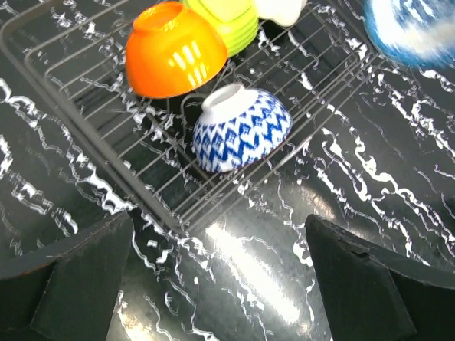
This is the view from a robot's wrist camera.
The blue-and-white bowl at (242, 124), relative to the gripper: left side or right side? Right, that's it.
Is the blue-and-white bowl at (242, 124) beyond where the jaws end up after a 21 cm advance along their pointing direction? no
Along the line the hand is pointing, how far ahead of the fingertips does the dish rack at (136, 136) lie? Around 20.4 cm to go.
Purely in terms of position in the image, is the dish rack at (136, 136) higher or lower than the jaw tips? The dish rack at (136, 136) is higher in the image.
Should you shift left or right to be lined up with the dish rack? Left, as far as I can tell.
